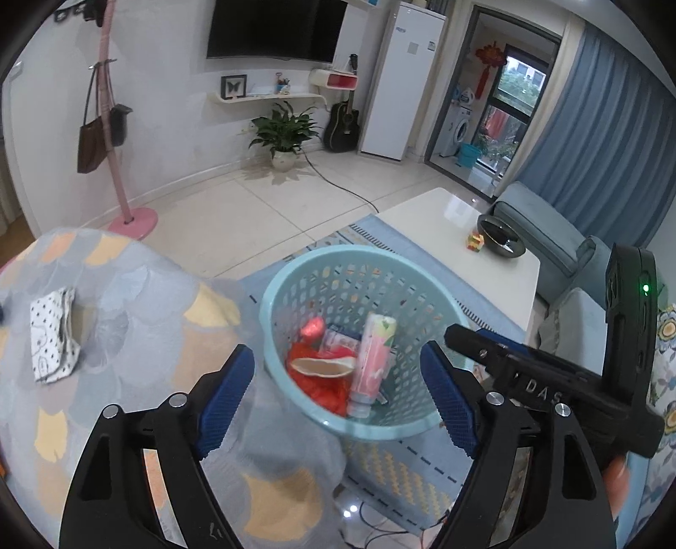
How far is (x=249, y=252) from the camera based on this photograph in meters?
1.230

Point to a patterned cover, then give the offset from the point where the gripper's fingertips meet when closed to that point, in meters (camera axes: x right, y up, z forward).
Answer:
[140, 338], offset (-0.138, -0.006, 0.009)

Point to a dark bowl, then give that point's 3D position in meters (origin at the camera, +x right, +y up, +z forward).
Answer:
(501, 235), at (0.717, 0.198, 0.970)

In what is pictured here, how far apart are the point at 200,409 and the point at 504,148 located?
4.401m

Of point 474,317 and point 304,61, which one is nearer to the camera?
point 474,317

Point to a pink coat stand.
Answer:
(118,180)

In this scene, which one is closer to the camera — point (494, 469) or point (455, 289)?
point (494, 469)

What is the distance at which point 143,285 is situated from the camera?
16.5 cm

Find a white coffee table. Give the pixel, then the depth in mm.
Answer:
(465, 228), 1007 mm

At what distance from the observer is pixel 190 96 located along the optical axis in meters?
1.096

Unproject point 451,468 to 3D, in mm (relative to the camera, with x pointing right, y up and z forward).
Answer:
(230, -383, 386)

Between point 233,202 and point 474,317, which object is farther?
point 233,202

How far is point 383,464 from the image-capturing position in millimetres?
388

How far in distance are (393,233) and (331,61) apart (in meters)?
1.777

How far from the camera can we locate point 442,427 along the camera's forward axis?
450mm

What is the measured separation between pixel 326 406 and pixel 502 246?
3.015 feet

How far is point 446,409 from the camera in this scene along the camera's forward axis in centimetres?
8.3

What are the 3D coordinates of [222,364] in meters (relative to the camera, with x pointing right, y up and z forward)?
(-0.074, -0.054, 0.149)

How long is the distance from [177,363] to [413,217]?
3.164 feet

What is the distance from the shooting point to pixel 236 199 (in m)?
1.498

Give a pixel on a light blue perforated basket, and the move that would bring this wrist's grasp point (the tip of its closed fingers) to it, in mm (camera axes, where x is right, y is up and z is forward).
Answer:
(359,427), offset (20, -98, 78)

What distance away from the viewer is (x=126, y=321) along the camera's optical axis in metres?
0.143

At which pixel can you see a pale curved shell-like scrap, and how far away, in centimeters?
[323, 366], 33.4 centimeters
